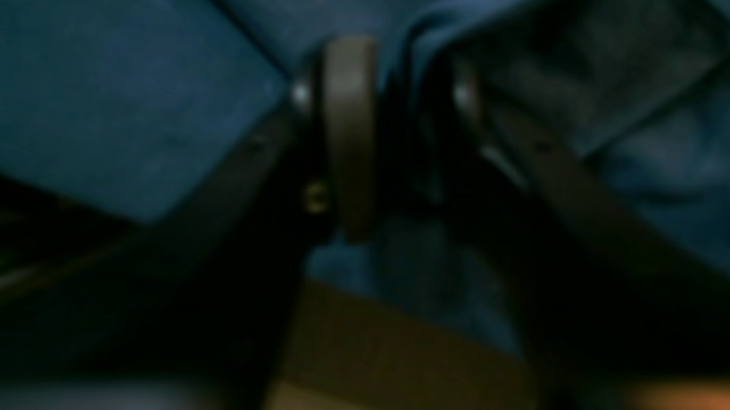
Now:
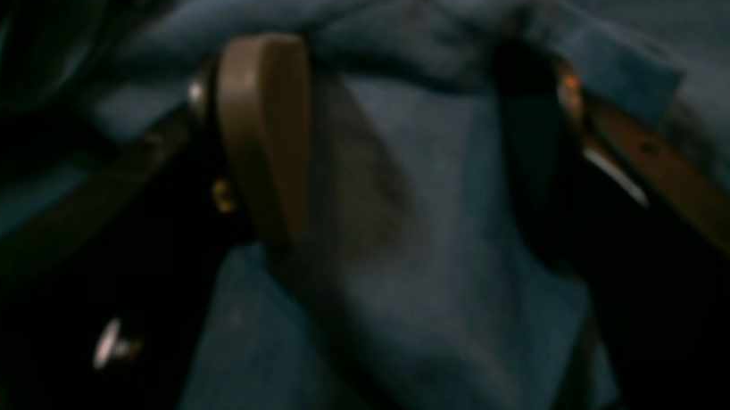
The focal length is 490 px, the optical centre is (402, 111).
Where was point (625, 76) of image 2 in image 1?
out of view
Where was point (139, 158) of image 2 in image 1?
on the gripper
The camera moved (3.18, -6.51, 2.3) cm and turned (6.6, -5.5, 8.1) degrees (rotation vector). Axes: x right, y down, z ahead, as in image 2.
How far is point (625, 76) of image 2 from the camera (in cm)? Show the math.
In image 1: out of view, so can't triangulate
Estimated depth ≈ 11.1 cm
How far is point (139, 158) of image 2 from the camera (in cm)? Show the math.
In image 1: it moves with the camera, so can't triangulate
Estimated depth ≈ 7.5 cm
